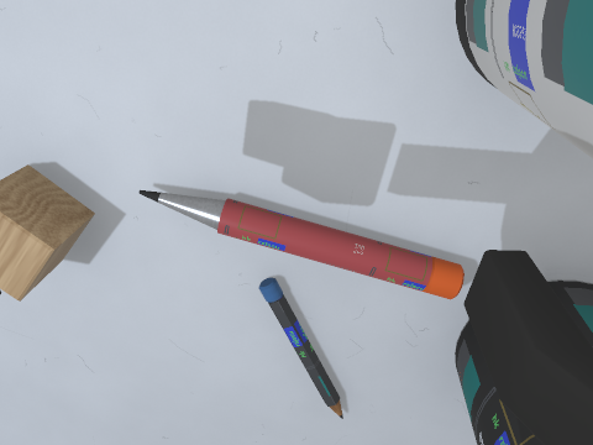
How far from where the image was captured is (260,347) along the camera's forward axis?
22.3 centimetres

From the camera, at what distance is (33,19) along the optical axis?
16.5cm

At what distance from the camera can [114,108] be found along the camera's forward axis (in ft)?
0.580

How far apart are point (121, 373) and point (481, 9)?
0.226 m

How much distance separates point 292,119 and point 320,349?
0.356 ft

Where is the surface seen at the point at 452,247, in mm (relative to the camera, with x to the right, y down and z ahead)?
(62, 10, 189)

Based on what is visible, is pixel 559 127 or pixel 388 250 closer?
pixel 559 127

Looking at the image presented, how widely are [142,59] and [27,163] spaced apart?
0.070m

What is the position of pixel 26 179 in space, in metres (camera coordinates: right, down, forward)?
(-0.108, -0.017, 0.184)

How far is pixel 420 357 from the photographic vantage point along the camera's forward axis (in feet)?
0.707

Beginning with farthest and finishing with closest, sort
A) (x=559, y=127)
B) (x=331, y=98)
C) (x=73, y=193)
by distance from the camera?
(x=73, y=193) > (x=331, y=98) > (x=559, y=127)

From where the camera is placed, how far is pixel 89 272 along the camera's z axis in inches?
8.41

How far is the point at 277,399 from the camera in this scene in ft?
0.779

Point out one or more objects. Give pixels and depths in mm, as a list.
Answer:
- block [24,228]: 167 mm
- marker [320,242]: 179 mm
- pencil [300,343]: 209 mm

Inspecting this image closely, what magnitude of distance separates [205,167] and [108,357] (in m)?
0.121

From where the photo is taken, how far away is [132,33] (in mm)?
164

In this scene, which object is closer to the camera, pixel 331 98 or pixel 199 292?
pixel 331 98

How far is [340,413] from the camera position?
22.9 cm
